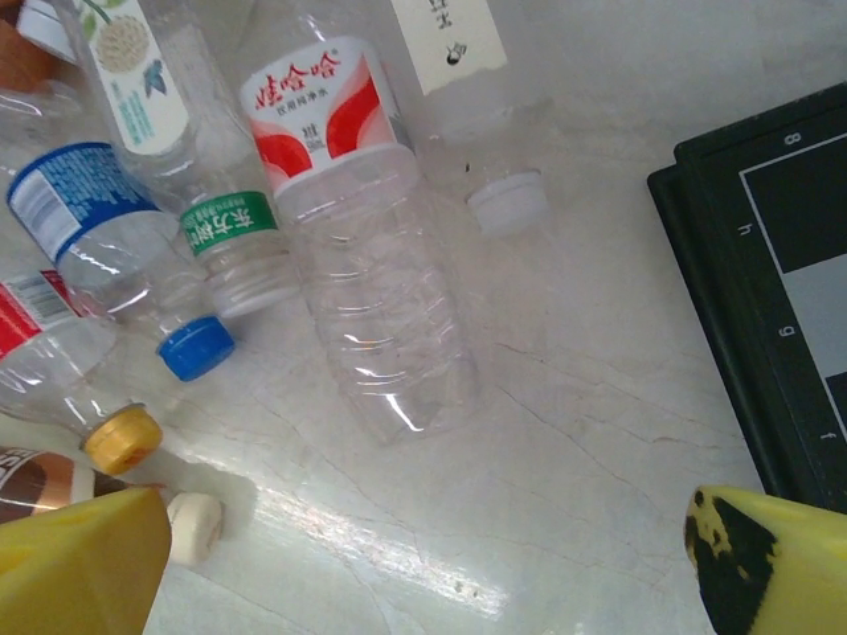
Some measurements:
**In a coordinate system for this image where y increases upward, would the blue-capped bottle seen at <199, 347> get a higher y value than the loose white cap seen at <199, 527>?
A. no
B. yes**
B

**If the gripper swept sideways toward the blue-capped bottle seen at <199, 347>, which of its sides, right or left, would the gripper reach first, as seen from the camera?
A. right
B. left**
A

